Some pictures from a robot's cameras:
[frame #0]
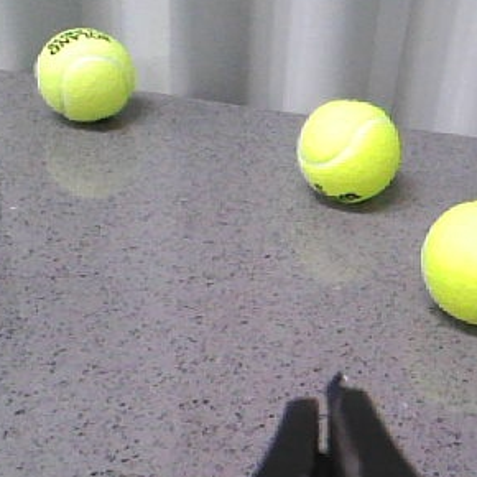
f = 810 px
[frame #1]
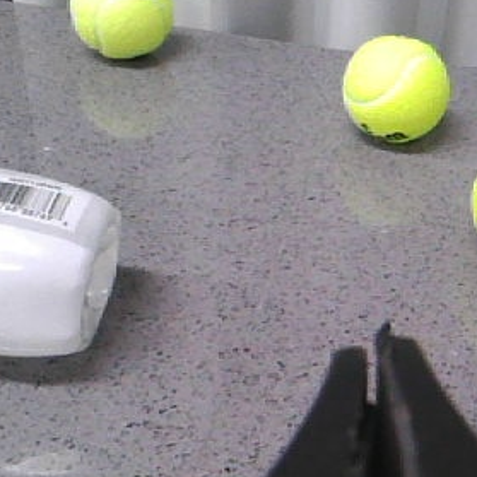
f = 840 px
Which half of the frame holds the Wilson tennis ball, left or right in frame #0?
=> right
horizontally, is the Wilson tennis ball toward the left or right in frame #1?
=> right
